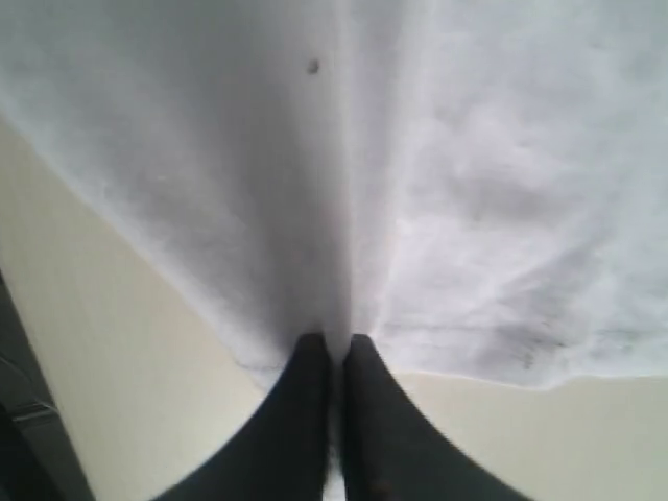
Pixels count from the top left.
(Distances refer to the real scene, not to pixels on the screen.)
Point 530,210 and point 102,285 are 13.4 cm apart.
Of point 227,446 and point 530,210, the lower depth value goes to point 227,446.
Between point 258,130 and point 127,406, the one that comes first in depth is point 258,130.
From point 334,238 to point 227,446 it is 8.9 cm.
In the real scene, point 258,130 and point 127,406 are separated by 10.4 cm, point to point.
Of point 102,285 and point 637,371, the one nearer the lens is point 102,285.
